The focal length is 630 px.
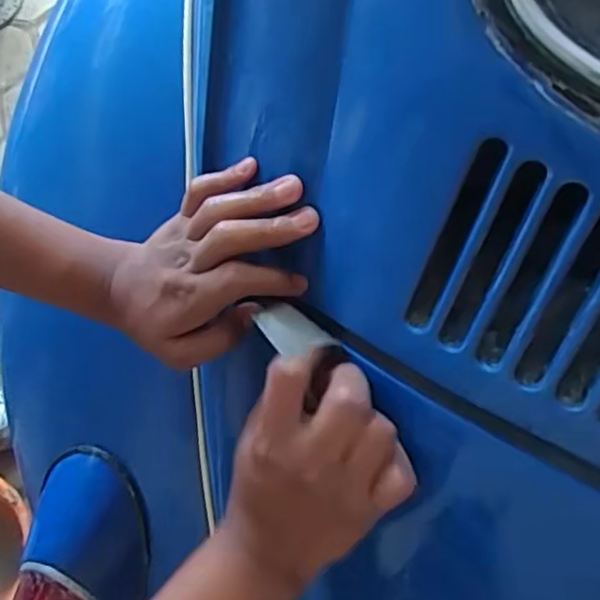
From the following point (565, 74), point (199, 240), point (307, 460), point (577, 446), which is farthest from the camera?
point (199, 240)

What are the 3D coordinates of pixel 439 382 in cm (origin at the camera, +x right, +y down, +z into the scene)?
(6.4, 3.8, 30.5)

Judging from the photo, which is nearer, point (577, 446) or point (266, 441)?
point (577, 446)

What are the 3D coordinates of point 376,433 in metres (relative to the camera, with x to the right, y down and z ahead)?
(0.035, 0.062, 0.308)

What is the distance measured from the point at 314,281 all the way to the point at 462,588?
23.95 inches

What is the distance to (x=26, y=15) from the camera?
4.735 feet

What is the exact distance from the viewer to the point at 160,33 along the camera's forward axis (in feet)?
2.49

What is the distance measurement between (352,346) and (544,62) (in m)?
0.16

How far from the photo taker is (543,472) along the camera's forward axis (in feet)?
2.57

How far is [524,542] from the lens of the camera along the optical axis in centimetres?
78.2

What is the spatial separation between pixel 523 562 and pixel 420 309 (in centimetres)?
58.4

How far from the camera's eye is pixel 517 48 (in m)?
0.24

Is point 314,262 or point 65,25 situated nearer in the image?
point 314,262

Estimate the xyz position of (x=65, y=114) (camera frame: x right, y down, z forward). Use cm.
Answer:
(-32.6, -25.7, 81.9)

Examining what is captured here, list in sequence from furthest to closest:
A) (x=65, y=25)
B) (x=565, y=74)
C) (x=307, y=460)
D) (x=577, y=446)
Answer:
(x=65, y=25), (x=307, y=460), (x=577, y=446), (x=565, y=74)

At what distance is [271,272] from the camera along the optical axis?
335mm

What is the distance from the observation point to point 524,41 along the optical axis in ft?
0.79

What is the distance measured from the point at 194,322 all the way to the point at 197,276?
29 millimetres

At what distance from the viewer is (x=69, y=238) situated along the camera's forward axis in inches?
15.44

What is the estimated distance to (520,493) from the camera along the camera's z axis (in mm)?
800

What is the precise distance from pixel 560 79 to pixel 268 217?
0.15 m

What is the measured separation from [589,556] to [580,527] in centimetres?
2.9

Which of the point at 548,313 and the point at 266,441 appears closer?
the point at 548,313
